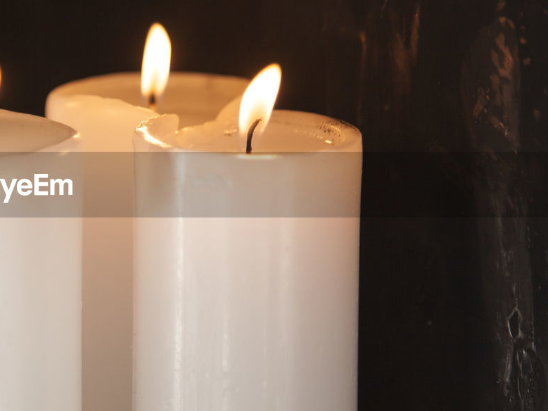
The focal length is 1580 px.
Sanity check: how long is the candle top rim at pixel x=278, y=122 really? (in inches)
2.8 inches
